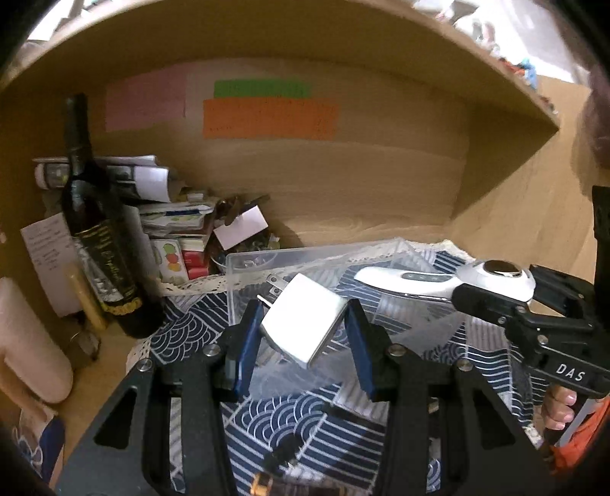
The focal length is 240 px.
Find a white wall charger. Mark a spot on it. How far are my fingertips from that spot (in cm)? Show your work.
Where the fingertips would meet: at (304, 307), depth ≈ 13.1 cm
White wall charger: at (301, 324), depth ≈ 9.9 cm
Ahead = object depth - fingertip depth = 9.9 - 13.1 = -3.2 cm
Right of the fingertips ≈ -0.1 cm
Down from the fingertips ≈ -0.1 cm
Distance = √(ahead² + right² + down²) = √((-3.2)² + (-0.1)² + (-0.1)²) = 3.2 cm
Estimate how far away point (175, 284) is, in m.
0.283
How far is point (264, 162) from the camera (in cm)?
34.1
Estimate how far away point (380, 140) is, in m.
0.356
